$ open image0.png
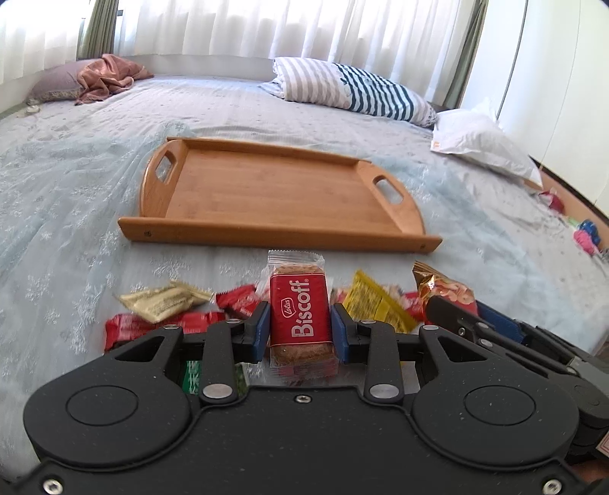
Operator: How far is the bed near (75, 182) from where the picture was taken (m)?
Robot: The camera is 0.282 metres from the bed near (75, 182).
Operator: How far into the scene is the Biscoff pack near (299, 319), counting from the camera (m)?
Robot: It's 0.141 metres away.
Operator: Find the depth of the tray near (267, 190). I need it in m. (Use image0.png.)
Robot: The depth is 0.366 metres.
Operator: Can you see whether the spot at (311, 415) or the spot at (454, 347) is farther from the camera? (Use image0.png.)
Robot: That would be the spot at (454, 347).
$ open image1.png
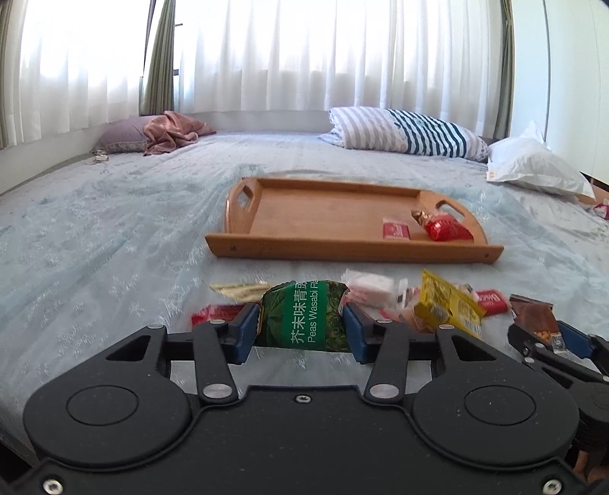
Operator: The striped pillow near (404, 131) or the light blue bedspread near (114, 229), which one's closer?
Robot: The nearer one is the light blue bedspread.
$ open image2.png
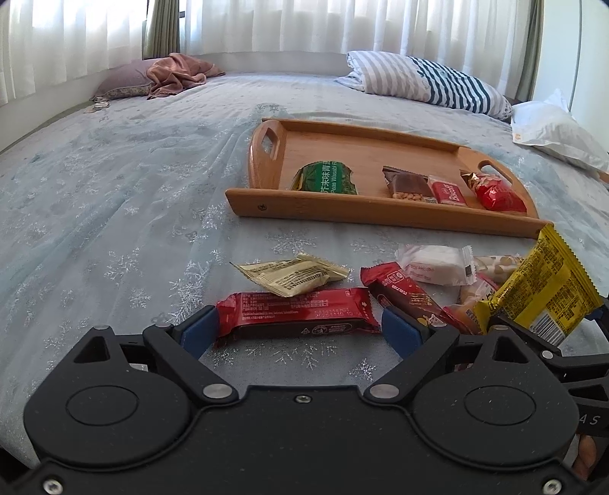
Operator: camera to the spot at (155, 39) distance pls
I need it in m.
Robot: Depth: 1.066 metres.
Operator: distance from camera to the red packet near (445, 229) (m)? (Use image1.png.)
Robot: Somewhere near 0.322 metres.
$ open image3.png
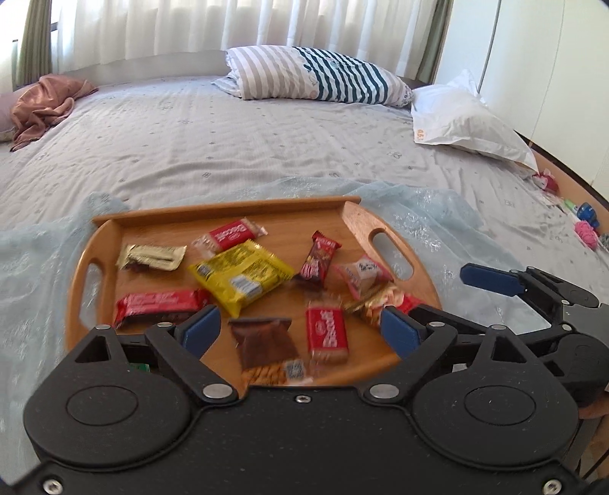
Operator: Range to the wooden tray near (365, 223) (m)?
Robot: That's 0.365 metres.
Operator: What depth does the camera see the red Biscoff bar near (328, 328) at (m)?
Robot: Close to 0.242 metres.
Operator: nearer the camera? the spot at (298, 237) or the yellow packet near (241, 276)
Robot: Looks like the yellow packet near (241, 276).
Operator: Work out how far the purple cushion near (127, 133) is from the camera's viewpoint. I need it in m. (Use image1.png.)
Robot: The depth is 1.010 metres.
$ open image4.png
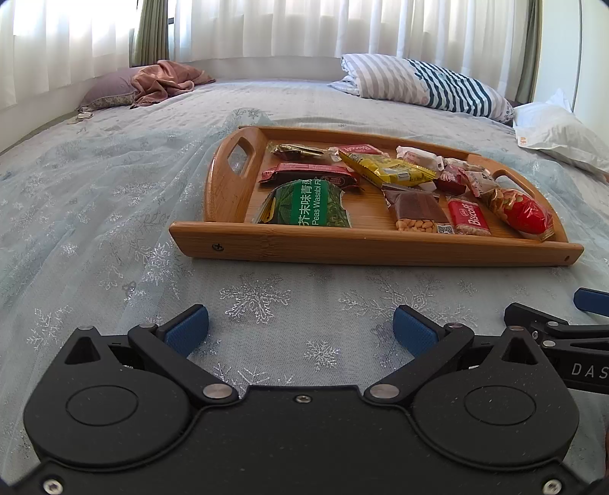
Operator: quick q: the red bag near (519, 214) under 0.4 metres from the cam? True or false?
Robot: True.
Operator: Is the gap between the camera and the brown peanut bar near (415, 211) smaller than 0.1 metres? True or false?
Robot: False.
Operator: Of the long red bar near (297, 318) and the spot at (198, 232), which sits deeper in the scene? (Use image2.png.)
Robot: That would be the spot at (198, 232).
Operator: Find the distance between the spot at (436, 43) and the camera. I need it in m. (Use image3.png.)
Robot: Looks like 1.318 metres.
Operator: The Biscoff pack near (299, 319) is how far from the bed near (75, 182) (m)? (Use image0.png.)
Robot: It comes to 0.353 metres.
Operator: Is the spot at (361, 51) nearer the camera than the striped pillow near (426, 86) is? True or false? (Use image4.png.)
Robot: False.
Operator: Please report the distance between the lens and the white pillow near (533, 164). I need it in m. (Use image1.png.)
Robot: About 0.782 metres.
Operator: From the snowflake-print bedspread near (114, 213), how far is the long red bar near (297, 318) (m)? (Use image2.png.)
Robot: I get 0.200 metres.
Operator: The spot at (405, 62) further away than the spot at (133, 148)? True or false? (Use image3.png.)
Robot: True.
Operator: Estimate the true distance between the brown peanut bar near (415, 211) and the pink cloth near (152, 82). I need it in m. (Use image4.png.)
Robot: Roughly 1.020 metres in a straight line.
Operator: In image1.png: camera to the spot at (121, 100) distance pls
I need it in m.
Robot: Somewhere near 1.074 metres.
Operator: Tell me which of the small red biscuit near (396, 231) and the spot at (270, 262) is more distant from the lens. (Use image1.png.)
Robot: It's the small red biscuit near (396, 231).
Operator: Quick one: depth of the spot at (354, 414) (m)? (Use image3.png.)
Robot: It's about 0.052 metres away.
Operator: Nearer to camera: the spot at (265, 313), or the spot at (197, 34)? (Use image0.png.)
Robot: That would be the spot at (265, 313).
